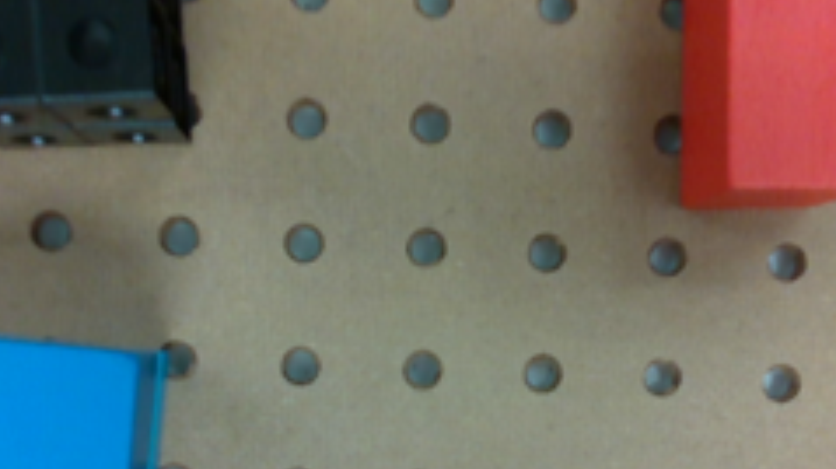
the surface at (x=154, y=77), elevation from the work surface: 3.8 centimeters.
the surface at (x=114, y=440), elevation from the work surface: 3.0 centimeters.
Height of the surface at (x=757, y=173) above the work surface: 3.0 centimeters.
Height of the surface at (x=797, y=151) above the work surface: 2.9 centimeters.
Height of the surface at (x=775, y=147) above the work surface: 2.9 centimeters.
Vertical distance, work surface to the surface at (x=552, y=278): 0.0 centimeters.
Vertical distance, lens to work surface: 22.4 centimeters.
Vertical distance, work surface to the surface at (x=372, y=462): 0.0 centimeters.
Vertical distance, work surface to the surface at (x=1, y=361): 3.0 centimeters.
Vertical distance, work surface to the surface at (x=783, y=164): 3.0 centimeters.
